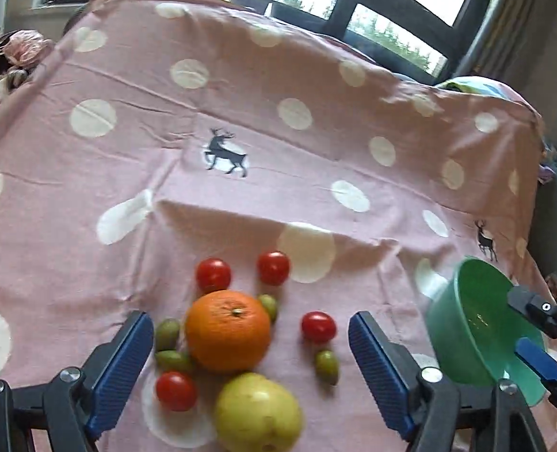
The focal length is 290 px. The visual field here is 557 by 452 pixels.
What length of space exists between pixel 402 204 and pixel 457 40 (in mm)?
1206

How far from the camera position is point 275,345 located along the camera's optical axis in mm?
229

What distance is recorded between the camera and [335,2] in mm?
934

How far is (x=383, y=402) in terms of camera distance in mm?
76

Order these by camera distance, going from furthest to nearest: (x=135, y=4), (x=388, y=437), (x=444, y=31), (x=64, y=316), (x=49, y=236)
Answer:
(x=444, y=31) → (x=135, y=4) → (x=49, y=236) → (x=388, y=437) → (x=64, y=316)

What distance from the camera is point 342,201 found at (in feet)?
1.386

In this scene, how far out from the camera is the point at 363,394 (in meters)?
0.214

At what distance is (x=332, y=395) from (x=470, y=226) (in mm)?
539

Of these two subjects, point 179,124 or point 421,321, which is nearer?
point 421,321

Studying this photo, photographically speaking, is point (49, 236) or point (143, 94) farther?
point (143, 94)

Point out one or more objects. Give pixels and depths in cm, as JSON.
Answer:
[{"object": "yellow-green pear", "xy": [258, 415], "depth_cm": 13.5}, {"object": "green bowl", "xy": [465, 346], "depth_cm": 20.6}]

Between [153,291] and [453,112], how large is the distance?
747mm

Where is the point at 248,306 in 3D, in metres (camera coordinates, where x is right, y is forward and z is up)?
(-0.020, 0.194, -0.054)

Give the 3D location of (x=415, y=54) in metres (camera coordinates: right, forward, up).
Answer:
(0.698, 1.167, 0.857)

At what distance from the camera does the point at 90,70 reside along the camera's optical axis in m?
0.327

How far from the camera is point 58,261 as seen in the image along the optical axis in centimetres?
20.0

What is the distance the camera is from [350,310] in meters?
0.275

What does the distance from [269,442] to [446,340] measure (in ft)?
0.638
